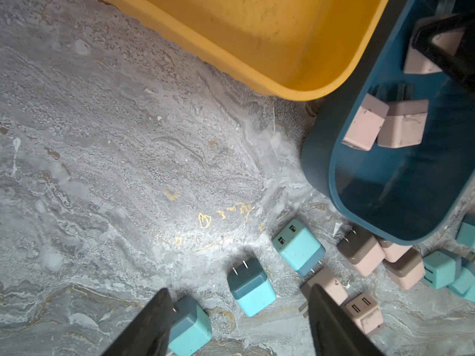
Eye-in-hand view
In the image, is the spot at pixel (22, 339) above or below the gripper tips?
below

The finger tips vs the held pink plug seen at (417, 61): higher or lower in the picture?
lower

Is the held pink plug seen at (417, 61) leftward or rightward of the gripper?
right

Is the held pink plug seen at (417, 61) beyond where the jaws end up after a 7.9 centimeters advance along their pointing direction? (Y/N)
Y

